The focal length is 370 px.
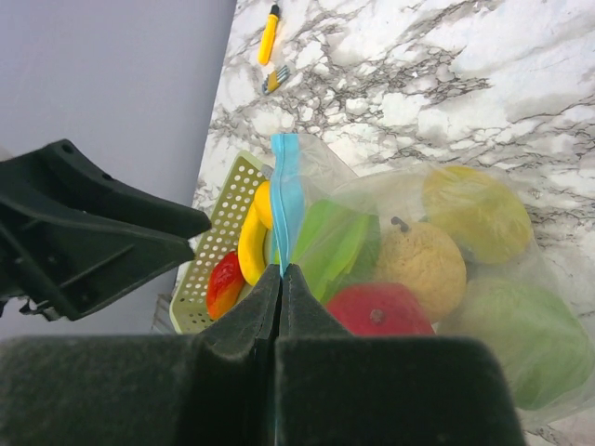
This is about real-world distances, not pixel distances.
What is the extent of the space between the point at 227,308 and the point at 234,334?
20.18 inches

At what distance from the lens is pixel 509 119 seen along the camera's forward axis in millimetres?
337

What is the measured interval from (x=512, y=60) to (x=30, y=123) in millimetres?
699

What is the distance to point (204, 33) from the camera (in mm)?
767

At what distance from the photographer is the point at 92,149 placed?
0.67m

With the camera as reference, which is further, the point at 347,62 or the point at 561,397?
the point at 347,62

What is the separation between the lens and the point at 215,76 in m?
0.80

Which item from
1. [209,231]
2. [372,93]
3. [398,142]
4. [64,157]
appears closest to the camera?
[64,157]

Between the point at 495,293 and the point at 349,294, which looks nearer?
the point at 349,294

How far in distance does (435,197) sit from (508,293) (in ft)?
0.28

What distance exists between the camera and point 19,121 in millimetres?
591

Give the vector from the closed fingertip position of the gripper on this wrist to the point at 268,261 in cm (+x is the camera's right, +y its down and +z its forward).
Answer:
(-4.2, 3.5, 40.0)

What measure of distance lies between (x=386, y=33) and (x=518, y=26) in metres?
0.16

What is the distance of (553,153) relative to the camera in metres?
0.31

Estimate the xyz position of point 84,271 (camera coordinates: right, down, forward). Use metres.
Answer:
(-0.136, 0.029, 0.228)

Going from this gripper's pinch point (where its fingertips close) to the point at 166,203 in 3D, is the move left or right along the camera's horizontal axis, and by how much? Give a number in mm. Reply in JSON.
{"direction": "left", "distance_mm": 86}

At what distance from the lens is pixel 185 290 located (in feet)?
1.92

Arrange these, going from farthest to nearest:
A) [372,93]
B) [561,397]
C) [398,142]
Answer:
[372,93]
[398,142]
[561,397]

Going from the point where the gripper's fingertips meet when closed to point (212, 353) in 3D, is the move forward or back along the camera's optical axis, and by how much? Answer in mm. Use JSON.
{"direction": "back", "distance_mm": 108}

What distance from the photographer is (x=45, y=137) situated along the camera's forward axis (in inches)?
24.23

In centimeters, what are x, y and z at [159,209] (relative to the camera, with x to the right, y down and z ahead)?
(-9.7, -1.1, 25.0)

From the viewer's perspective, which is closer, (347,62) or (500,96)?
(500,96)

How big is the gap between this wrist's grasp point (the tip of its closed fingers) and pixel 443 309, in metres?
0.14

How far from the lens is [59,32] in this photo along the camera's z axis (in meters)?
0.61

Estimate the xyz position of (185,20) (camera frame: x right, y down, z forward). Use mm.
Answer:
(-233, -416, 737)

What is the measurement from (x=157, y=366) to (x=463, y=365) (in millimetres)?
29

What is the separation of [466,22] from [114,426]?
46.0cm
